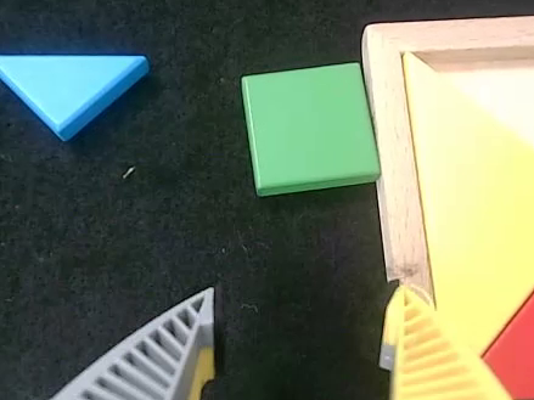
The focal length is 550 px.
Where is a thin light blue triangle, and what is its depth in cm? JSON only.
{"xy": [68, 85], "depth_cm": 15.9}
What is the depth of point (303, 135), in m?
0.15
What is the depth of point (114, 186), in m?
0.16
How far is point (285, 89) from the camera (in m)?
0.16
